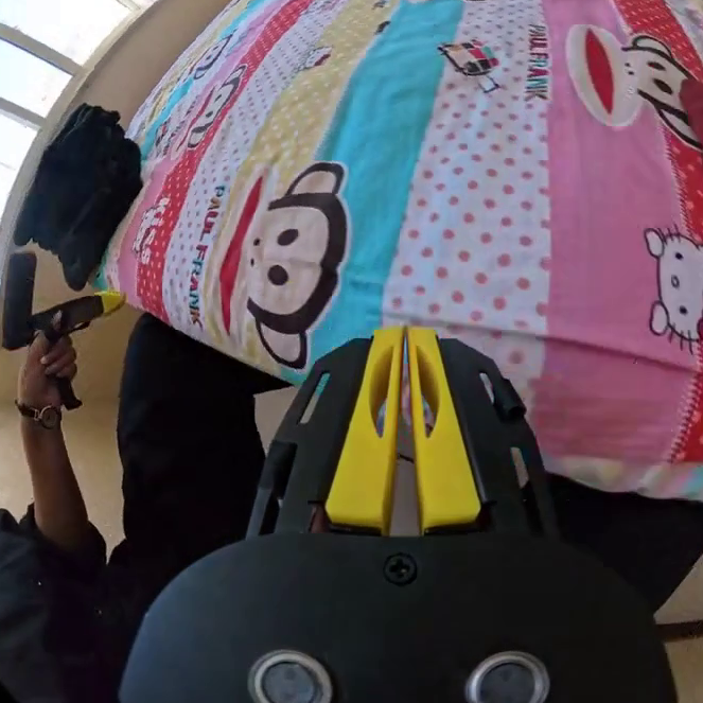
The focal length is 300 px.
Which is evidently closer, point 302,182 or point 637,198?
point 637,198

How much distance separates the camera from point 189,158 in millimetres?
395

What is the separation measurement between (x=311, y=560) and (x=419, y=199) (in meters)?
0.236

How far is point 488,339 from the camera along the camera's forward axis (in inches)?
6.91

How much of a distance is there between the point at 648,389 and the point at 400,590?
19.8cm

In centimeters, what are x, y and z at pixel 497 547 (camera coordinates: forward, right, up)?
(4.4, 2.6, -3.8)

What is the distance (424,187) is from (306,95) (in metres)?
0.232

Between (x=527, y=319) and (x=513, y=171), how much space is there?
12.1 cm

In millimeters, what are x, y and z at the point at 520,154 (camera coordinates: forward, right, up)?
(177, 129, 158)

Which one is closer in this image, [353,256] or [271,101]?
[353,256]

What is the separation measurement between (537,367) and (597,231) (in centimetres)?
10.6

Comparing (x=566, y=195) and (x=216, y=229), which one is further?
(x=216, y=229)

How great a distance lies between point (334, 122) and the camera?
26.0 centimetres

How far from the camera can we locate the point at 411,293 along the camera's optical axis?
0.202 metres

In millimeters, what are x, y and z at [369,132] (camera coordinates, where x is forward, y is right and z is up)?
(241, 10, 213)

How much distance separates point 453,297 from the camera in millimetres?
187

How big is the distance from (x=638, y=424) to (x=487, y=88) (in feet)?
1.064

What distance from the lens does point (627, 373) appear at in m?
0.132

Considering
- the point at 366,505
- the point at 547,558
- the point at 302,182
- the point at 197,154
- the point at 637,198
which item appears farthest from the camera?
the point at 197,154

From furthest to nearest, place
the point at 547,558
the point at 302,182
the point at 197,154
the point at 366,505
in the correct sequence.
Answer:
the point at 197,154 > the point at 302,182 > the point at 366,505 > the point at 547,558

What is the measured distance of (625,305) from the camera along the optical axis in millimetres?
133

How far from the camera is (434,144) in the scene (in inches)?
8.41

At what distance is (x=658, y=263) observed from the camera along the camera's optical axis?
12.1 cm
